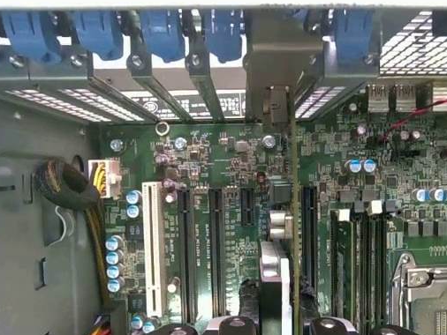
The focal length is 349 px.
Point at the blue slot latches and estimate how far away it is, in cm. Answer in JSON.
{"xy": [163, 30], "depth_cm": 10.7}
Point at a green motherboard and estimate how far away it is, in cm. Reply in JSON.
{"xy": [401, 159], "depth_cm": 23.6}
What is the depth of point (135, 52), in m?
0.12
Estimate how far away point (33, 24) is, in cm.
10.5
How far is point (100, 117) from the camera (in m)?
0.20
